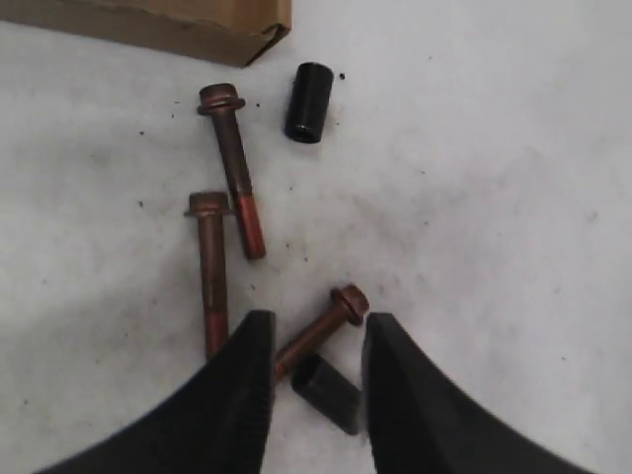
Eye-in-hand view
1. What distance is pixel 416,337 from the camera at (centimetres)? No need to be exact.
25 cm
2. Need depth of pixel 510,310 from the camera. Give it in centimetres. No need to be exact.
28 cm
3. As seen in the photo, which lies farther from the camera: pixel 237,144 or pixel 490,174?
pixel 490,174
